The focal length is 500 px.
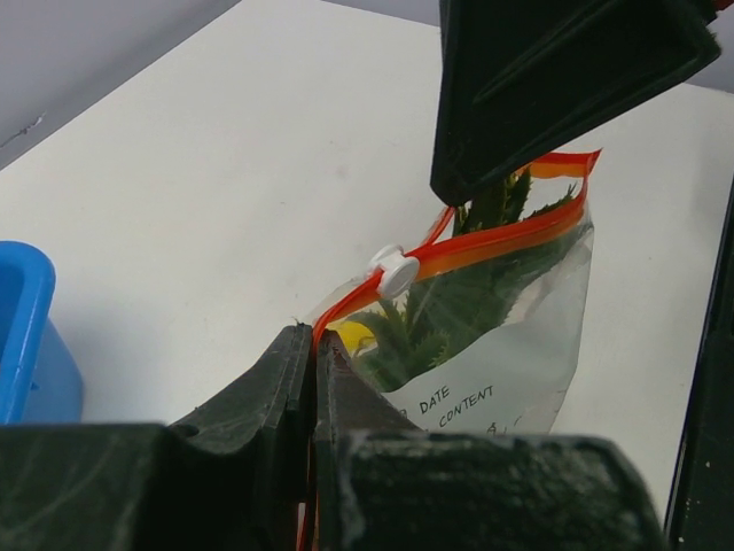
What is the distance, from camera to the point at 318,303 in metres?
0.427

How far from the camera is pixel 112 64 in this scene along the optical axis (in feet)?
2.169

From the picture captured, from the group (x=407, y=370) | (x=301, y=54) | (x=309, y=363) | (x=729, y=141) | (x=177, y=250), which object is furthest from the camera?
(x=301, y=54)

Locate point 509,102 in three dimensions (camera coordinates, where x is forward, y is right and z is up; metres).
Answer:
(0.144, 0.040, 0.049)

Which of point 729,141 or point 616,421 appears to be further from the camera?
point 729,141

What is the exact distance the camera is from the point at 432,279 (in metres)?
0.161

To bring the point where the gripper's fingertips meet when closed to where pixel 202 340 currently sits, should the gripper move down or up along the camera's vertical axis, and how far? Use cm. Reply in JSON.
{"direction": "down", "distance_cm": 3.6}

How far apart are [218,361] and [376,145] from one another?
11.76 inches

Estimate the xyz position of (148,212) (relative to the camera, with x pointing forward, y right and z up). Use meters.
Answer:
(0.493, -0.224, 0.064)

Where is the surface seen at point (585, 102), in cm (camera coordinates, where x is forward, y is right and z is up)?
(13.9, 5.9, 4.7)

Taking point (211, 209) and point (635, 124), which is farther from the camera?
point (635, 124)

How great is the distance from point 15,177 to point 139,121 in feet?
0.499

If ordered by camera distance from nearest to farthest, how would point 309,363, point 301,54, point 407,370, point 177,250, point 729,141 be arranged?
point 309,363, point 407,370, point 177,250, point 729,141, point 301,54

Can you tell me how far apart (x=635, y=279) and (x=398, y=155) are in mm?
259

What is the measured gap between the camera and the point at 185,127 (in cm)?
57.8

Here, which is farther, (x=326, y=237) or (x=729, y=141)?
(x=729, y=141)

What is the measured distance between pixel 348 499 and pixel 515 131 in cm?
13.7

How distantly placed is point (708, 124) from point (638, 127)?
0.255 feet

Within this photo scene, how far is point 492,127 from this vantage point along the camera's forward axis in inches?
5.86

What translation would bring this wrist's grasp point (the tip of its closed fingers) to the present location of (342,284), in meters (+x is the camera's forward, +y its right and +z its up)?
(0.291, -0.007, 0.011)

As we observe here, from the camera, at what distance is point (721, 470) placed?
0.347 m

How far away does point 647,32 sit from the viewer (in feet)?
0.411

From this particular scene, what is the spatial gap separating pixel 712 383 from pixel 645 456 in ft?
0.274

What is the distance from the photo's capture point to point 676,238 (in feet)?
1.561

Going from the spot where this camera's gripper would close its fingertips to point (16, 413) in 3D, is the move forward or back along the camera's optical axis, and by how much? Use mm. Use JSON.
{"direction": "forward", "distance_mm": 90}

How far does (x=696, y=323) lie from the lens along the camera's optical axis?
42.1 centimetres

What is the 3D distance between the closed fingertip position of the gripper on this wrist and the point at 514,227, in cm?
7.8
